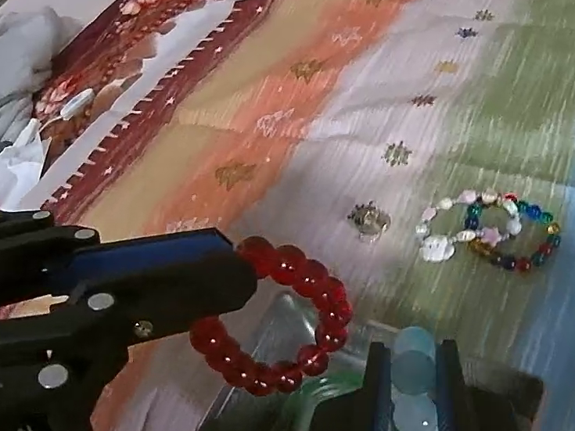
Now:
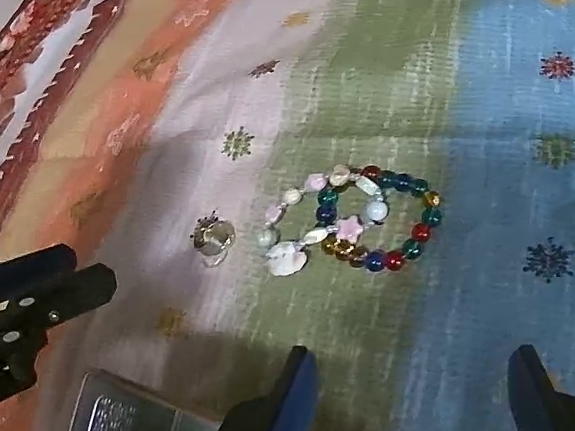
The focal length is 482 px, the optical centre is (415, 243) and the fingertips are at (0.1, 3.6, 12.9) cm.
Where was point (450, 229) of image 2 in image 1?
[565, 250]
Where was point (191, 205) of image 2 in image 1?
[348, 193]
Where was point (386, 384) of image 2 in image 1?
[507, 351]
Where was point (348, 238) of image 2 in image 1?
[490, 243]
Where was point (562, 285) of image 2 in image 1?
out of view
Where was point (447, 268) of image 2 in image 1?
[562, 277]
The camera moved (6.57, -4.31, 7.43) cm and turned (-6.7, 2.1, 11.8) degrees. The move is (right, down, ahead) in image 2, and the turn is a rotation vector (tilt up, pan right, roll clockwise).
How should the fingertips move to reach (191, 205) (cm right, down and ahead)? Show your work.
Match in image 1: (348, 193)
Lens distortion: too large to triangulate
Depth by eye ≈ 27.5 cm
Right of the camera ≈ -13.9 cm
Down from the camera ≈ -2.3 cm
From the fingertips = (right, down, depth) - fingertips = (-13.9, -2.3, 27.5) - (0.1, 3.6, 12.9) = (-14.0, -5.9, 14.6) cm
If I closed now, would that point be between the fingertips? no
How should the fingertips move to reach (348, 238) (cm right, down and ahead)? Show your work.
Match in image 1: (490, 243)
Lens distortion: small
Without the rotation = (490, 243) rotated by (6.7, -2.1, -11.8) degrees = (465, 173)
Shift in x = 465 - 348 = 117 px
Pixels from centre = 465 - 415 = 50 px
Depth = (focal length × move right - pixels from centre × move ahead) / shift = (482 × 6.57 - 50 × 7.43) / 117 = (3166.74 - 371.5) / 117 = 2795.24 / 117 = 23.9 cm
Right of the camera = (x - centre x) × depth / focal length = (348 - 415) × 23.9 / 482 = -3.3 cm
Down from the camera = (y - centre y) × depth / focal length = (238 - 243) × 23.9 / 482 = -0.2 cm
From the fingertips = (right, down, depth) - fingertips = (-3.3, -0.2, 23.9) - (0.1, 3.6, 12.9) = (-3.4, -3.8, 11.0) cm
If I closed now, would that point be between the fingertips? no
